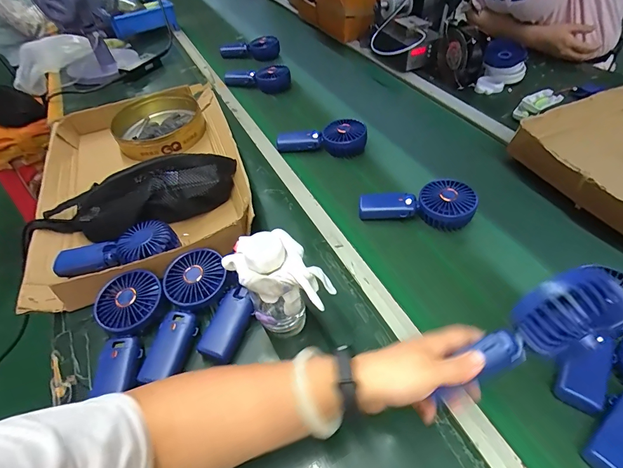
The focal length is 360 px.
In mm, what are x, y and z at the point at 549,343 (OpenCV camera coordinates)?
(201, 93, 301)

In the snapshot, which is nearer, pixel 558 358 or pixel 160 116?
pixel 558 358

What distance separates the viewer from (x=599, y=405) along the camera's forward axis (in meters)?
0.37

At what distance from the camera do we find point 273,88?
91.2cm

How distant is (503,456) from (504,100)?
0.75 metres

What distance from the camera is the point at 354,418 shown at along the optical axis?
0.39 meters

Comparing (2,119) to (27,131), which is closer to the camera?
(27,131)

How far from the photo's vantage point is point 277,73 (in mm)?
885

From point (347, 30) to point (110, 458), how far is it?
113.9 centimetres

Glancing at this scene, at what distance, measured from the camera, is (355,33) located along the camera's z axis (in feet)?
3.50

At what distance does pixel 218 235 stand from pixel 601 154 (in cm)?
68.5

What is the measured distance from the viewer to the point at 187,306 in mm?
463

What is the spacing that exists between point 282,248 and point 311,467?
8.85 inches

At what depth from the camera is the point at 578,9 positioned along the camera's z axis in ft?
2.79

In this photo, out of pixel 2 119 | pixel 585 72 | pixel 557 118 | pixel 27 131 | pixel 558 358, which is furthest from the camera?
pixel 2 119

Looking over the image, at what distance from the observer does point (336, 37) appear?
1099 millimetres

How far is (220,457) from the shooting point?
0.31 m

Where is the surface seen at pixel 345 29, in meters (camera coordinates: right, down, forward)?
(0.099, -0.603, 1.052)

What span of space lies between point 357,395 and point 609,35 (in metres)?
1.12

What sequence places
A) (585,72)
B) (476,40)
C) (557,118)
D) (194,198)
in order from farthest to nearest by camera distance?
1. (585,72)
2. (476,40)
3. (557,118)
4. (194,198)

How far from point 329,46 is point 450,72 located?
0.41 metres

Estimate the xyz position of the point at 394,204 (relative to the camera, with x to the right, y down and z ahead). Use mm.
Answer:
(135, -48, 579)

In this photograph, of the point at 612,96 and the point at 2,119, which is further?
the point at 2,119
